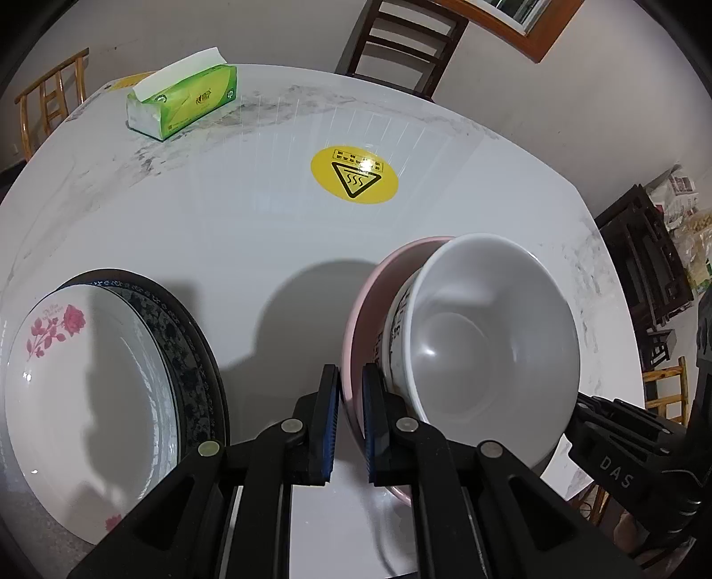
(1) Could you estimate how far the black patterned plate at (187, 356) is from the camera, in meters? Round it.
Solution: 0.14 meters
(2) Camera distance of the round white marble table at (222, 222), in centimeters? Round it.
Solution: 19 centimeters
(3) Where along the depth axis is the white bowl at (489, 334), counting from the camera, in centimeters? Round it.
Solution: 16 centimeters
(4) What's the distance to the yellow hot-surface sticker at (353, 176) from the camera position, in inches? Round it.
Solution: 10 inches
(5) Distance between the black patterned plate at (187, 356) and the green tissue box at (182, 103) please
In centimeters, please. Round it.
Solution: 27 centimeters
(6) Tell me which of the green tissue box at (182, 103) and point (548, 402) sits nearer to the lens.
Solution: Point (548, 402)
